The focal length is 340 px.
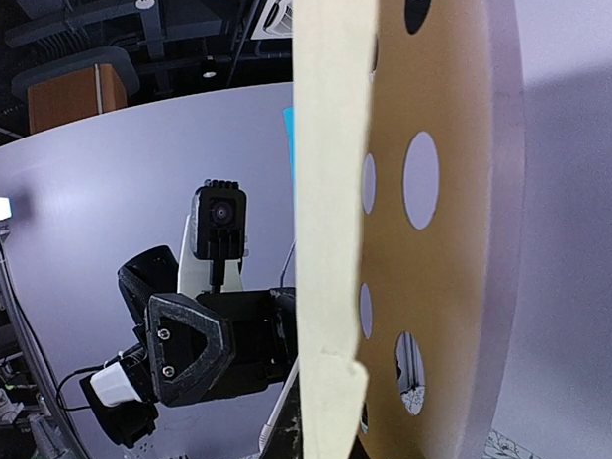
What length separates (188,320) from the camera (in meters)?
0.15

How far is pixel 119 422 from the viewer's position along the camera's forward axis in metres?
0.40

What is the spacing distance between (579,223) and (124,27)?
10.139 ft

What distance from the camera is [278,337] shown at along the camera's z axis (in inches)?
8.69

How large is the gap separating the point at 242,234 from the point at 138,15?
9.351 feet

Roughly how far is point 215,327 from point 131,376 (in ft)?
0.80

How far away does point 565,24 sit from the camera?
32.6 cm

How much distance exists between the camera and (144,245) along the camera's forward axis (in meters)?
0.72

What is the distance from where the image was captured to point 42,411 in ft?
2.24

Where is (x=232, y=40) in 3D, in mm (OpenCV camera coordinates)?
(-764, -1968, 3076)

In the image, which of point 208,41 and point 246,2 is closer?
point 246,2

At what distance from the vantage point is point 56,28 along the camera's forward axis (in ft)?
5.61

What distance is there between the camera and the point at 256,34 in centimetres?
258.3

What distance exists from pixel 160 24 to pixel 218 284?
2911 millimetres

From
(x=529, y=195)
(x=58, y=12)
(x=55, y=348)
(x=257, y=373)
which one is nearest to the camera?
(x=257, y=373)

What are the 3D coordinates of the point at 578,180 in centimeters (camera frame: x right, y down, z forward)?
(41.4, -7.3, 39.1)

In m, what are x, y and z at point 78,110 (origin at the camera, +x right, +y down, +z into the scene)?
(-1.779, -0.924, 2.107)

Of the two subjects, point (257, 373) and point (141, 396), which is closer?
point (257, 373)

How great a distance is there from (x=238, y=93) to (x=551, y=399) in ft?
3.18

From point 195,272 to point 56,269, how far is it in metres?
0.66

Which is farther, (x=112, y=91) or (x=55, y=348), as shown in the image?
(x=112, y=91)

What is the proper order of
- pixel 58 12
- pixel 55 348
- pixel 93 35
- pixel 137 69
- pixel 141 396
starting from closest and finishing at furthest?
pixel 141 396, pixel 55 348, pixel 58 12, pixel 93 35, pixel 137 69

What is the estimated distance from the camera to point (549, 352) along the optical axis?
49.3 centimetres
